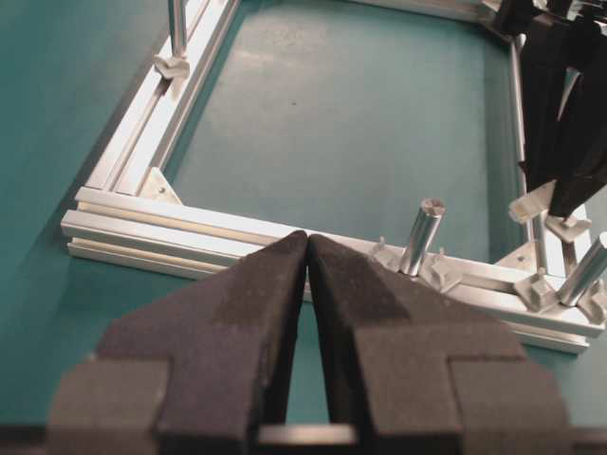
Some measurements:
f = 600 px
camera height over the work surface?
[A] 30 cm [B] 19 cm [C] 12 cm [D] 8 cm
[A]
